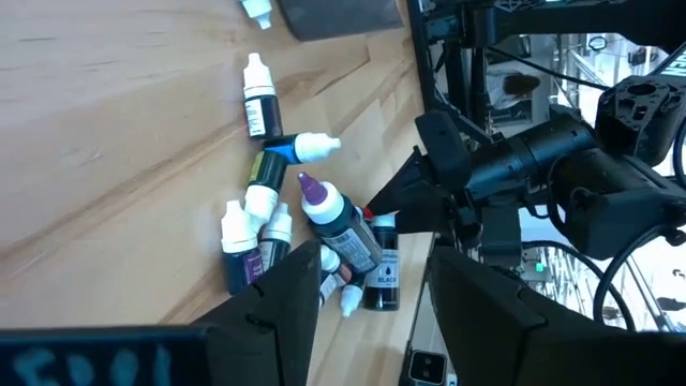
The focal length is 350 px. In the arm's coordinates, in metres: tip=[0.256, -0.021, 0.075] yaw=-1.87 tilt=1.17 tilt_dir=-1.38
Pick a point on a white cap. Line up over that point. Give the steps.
White cap: pixel (239, 236)
Going straight down, the gripper lands at: (206, 250)
Error right in the image ≈ 0.008 m
Error up in the image ≈ 0.006 m
Image right, in the arm's axes = (cos(yaw), sin(yaw)) = (cos(-1.87), sin(-1.87)) = (-0.295, -0.956)
Image up, in the arm's axes = (-sin(yaw), cos(yaw)) = (0.956, -0.295)
Move = error right × image right + error up × image up = 0.008 × (-0.295, -0.956) + 0.006 × (0.956, -0.295) = (0.003, -0.009) m
Goal = tip + move = (0.256, -0.021) + (0.003, -0.009) = (0.259, -0.030) m
Length of the move = √(0.003² + (-0.009)²) = 0.009 m
Lined up before moving (within 0.02 m)? 0.009 < 0.02, so yes
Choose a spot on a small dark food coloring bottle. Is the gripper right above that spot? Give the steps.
Small dark food coloring bottle: pixel (382, 291)
Going straight down, the gripper lands at: (206, 250)
Error right in the image ≈ 0.154 m
Error up in the image ≈ -0.038 m
Image right, in the arm's axes = (cos(yaw), sin(yaw)) = (cos(-1.87), sin(-1.87)) = (-0.295, -0.956)
Image up, in the arm's axes = (-sin(yaw), cos(yaw)) = (0.956, -0.295)
Move = error right × image right + error up × image up = 0.154 × (-0.295, -0.956) + (-0.038) × (0.956, -0.295) = (-0.082, -0.136) m
Goal = tip + move = (0.256, -0.021) + (-0.082, -0.136) = (0.174, -0.157) m
Length of the move = √((-0.082)² + (-0.136)²) = 0.159 m
Lined up (within 0.02 m)? 0.159 ≥ 0.02, so no
